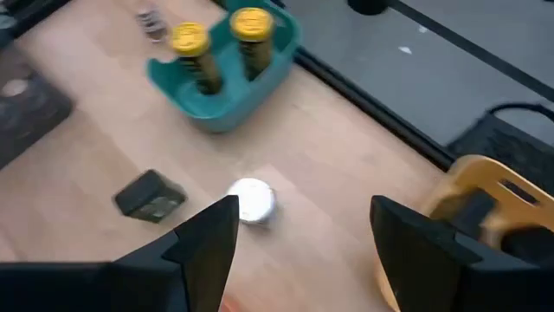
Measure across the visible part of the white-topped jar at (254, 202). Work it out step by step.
Real size ~ 5.2 cm
Opposite edges: (242, 178), (265, 222)
Size in pixels = sqrt((265 - 242)**2 + (222 - 178)**2) = 50 px
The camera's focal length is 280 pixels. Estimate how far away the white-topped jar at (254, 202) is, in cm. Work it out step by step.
Distance from the camera = focal length * real size / size in pixels = 280 * 5.2 / 50 = 29.1 cm
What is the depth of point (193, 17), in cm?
51.3
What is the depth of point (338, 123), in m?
0.428
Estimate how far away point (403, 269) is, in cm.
8.2
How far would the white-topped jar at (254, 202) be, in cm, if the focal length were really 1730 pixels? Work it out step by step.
Distance from the camera = focal length * real size / size in pixels = 1730 * 5.2 / 50 = 179.9 cm
